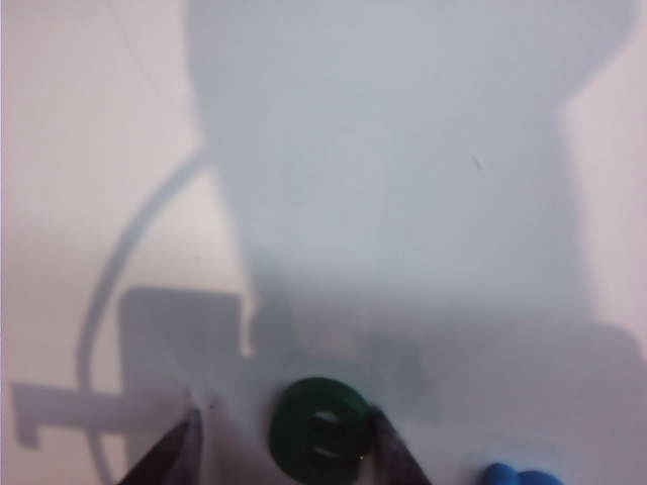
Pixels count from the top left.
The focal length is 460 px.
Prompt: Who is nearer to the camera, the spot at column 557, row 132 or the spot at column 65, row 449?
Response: the spot at column 557, row 132

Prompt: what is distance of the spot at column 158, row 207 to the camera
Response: 100 millimeters

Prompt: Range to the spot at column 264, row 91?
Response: 92 millimeters

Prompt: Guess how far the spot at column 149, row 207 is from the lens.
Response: 101 millimeters

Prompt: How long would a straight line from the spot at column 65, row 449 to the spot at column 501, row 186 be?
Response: 122 millimeters

